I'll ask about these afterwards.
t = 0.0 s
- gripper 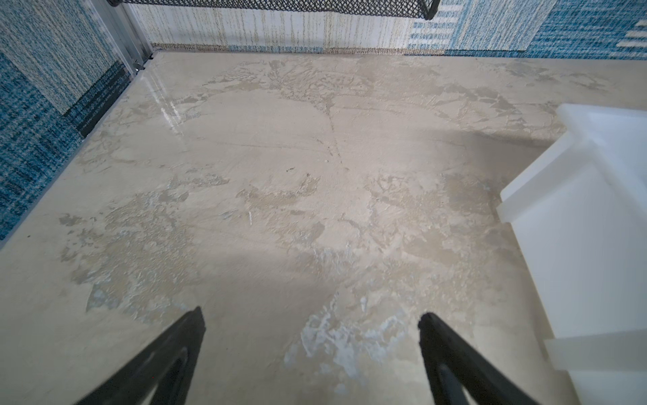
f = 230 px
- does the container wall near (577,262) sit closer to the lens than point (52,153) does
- Yes
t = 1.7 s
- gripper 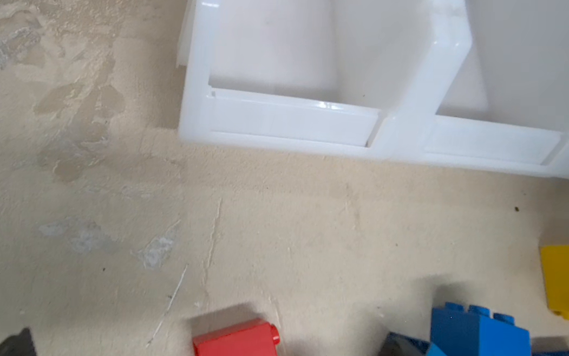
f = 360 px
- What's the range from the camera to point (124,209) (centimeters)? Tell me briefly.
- Point (124,209) sits 18.4cm from the camera.
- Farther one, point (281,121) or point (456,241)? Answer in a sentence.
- Of point (281,121) and point (456,241), the more remote from the camera is point (456,241).
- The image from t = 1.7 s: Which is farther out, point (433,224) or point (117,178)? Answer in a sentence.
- Of point (433,224) and point (117,178), the camera is farther from point (433,224).
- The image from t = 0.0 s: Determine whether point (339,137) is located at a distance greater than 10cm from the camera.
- Yes
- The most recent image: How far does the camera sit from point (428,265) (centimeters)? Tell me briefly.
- The z-distance from the camera to point (428,265) is 25.3cm.
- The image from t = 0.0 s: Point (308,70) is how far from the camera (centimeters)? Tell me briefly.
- The depth at point (308,70) is 31.4cm.
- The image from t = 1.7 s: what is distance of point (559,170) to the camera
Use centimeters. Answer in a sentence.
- Seen from the camera, point (559,170) lies at a depth of 26.1cm.
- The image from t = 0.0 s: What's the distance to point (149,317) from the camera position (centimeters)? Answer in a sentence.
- Seen from the camera, point (149,317) lies at a depth of 14.6cm.
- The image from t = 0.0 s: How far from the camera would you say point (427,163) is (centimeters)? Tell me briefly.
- The depth of point (427,163) is 22.0cm.
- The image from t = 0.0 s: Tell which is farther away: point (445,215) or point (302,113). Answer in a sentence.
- Of point (445,215) and point (302,113), the more distant from the viewpoint is point (302,113).
